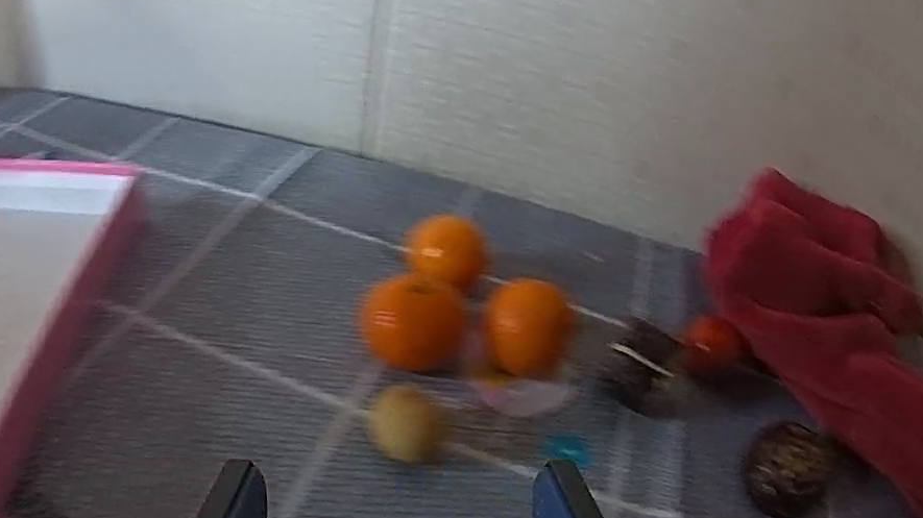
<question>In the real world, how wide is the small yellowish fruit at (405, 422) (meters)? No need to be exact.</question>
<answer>I'd say 0.03 m.</answer>
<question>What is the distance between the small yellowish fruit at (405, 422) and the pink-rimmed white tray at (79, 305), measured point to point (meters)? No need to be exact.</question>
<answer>Looks like 0.14 m.</answer>
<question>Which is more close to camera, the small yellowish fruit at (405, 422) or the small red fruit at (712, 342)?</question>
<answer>The small yellowish fruit is closer.</answer>
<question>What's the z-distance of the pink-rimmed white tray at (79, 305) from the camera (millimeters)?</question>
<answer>The pink-rimmed white tray at (79, 305) sits about 242 mm away.</answer>
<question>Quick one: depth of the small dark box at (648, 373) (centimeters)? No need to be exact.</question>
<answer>Estimated at 24 cm.</answer>
